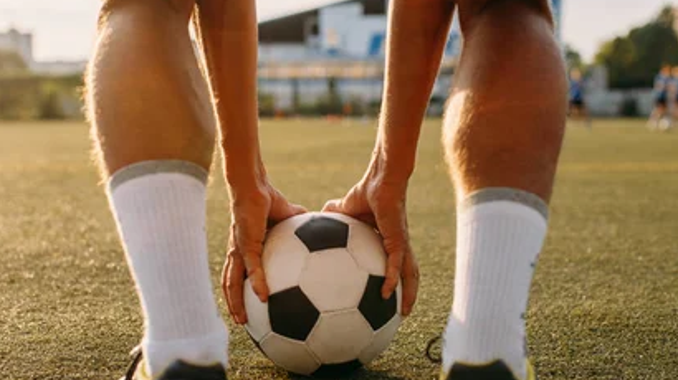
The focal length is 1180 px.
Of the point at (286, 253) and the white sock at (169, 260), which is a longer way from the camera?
The point at (286, 253).

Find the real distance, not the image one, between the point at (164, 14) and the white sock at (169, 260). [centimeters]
27.3 centimeters.

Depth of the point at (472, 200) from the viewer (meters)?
1.245 meters.

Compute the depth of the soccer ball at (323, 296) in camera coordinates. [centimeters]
148.2 centimeters.

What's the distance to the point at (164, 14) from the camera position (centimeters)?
128.1 centimeters.

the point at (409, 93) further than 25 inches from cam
Yes.

